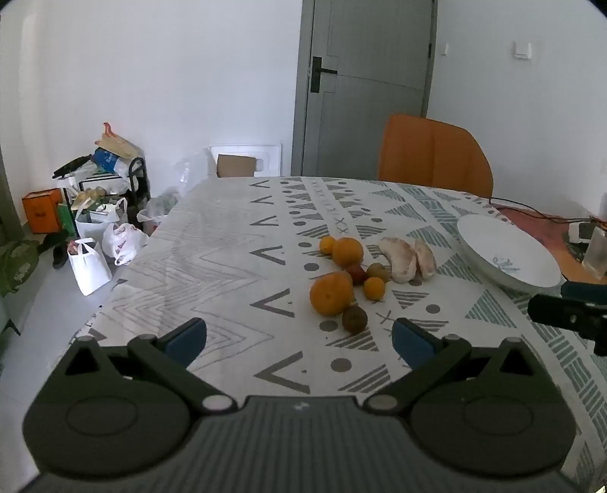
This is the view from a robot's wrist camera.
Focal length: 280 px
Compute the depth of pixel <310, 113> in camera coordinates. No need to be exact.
159 centimetres
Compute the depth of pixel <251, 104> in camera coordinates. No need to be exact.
153 centimetres
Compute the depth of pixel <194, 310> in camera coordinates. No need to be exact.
27 centimetres
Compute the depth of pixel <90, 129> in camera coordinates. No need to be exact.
141 centimetres
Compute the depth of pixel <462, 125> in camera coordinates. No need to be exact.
127 centimetres
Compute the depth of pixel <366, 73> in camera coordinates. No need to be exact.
146 centimetres
